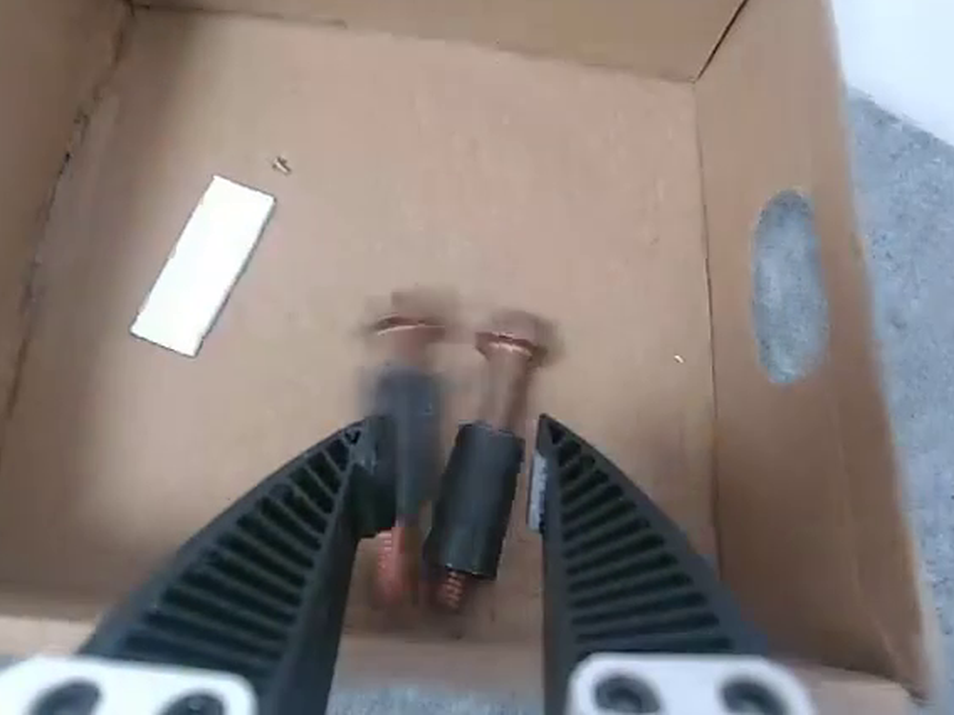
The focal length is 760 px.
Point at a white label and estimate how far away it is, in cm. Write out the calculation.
Position in the image: (204, 264)
Edge pixels: (160, 347), (247, 186)
Size in pixels = sqrt((247 - 160)**2 + (347 - 186)**2) = 183 px
Actual size ~ 5.2 cm
Distance from the camera = focal length * actual size / size in pixels = 760 * 5.2 / 183 = 21.6 cm
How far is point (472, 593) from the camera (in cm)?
18.7
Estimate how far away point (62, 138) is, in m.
0.199
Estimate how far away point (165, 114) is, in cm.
22.3
